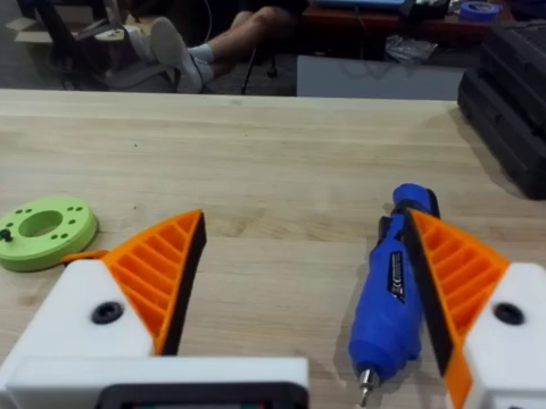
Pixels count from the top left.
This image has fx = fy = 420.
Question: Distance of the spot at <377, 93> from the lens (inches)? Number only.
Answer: 58.8

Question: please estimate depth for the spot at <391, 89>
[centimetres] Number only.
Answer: 146.3

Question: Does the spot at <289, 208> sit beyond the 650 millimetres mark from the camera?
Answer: Nope.

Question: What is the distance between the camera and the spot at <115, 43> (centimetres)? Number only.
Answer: 150.3

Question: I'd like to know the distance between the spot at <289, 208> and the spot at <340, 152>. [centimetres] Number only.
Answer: 12.5

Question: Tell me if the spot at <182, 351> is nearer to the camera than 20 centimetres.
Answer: Nope.

